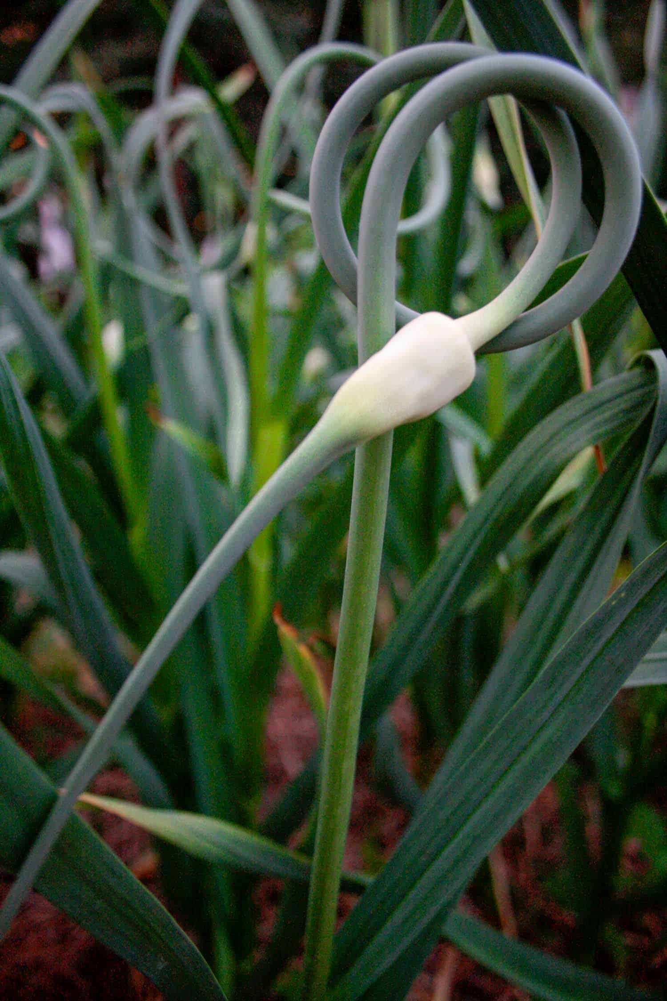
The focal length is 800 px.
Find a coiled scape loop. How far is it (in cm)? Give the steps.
Position in the image: (409, 139)
Opposite edges: (310, 178), (640, 190)
Span in pixels = sqrt((640 - 310)**2 + (190 - 178)**2) = 330 px
Actual span ~ 8.3 cm
Distance = focal length * actual span / span in pixels = 800 * 8.3 / 330 = 20.1 cm
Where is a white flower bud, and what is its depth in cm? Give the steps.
Position in the image: (404, 381)
Opposite edges: (332, 429), (464, 334)
Span in pixels = sqrt((464 - 332)**2 + (429 - 334)**2) = 163 px
Actual span ~ 3.8 cm
Distance = focal length * actual span / span in pixels = 800 * 3.8 / 163 = 18.7 cm
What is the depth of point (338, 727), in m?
0.26
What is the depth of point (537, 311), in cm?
20.9
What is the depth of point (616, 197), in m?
0.20
